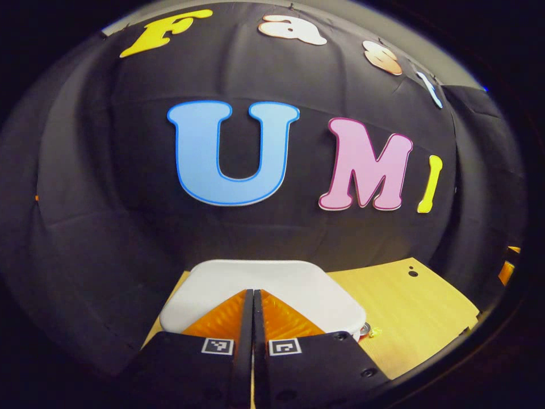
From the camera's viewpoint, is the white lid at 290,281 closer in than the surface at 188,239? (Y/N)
Y.
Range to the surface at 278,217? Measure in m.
About 0.531m.
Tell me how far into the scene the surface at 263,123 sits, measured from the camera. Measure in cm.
About 41.6cm.
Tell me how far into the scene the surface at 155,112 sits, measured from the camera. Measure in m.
About 0.338m.
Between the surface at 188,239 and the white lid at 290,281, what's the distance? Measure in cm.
About 41.3cm.
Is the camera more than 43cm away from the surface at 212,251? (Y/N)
Y.
